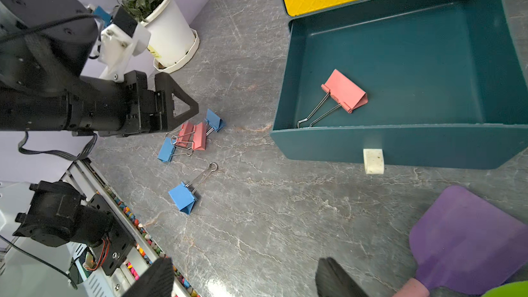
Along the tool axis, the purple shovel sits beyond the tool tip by 88 mm.
